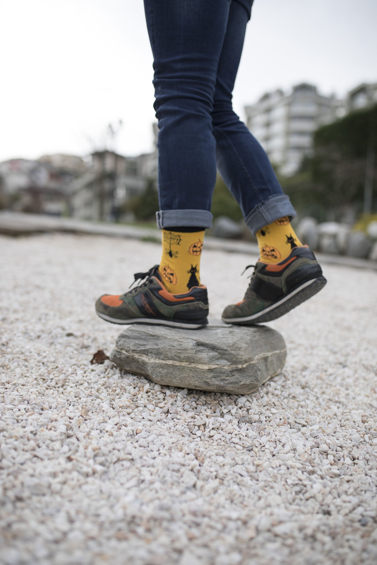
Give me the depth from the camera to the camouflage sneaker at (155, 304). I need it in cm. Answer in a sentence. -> Seen from the camera, the camouflage sneaker at (155, 304) lies at a depth of 110.2 centimeters.
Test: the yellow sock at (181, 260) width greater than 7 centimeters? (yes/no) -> Yes.
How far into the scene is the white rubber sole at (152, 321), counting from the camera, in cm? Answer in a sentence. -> Looking through the camera, the white rubber sole at (152, 321) is about 112.4 centimeters away.
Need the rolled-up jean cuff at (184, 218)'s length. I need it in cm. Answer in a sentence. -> The real-world length of the rolled-up jean cuff at (184, 218) comes to approximately 12.9 centimeters.
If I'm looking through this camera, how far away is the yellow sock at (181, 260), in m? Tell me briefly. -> The yellow sock at (181, 260) sits 1.061 meters from the camera.
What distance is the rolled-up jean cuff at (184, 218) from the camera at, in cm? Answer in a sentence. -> Looking through the camera, the rolled-up jean cuff at (184, 218) is about 98.8 centimeters away.
